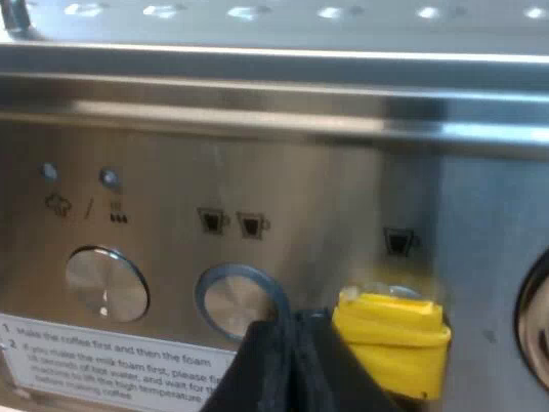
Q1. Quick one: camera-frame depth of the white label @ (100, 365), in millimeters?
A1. 153 millimeters.

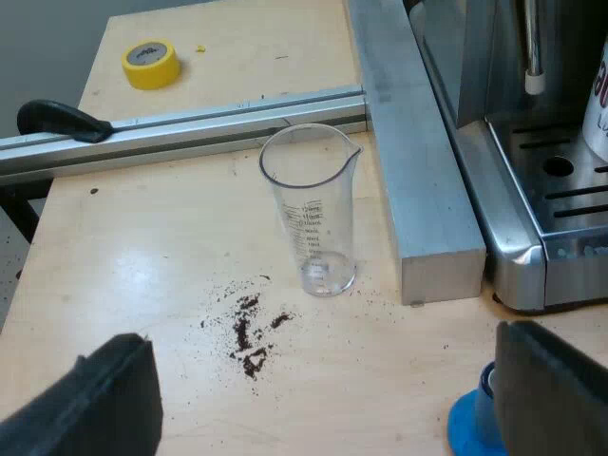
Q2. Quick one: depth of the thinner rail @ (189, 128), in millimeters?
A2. 502 millimeters.

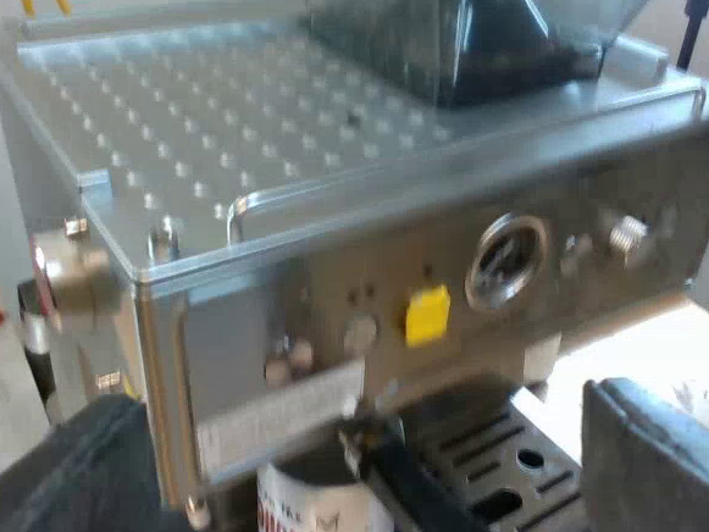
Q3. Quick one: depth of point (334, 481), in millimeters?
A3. 375 millimeters.

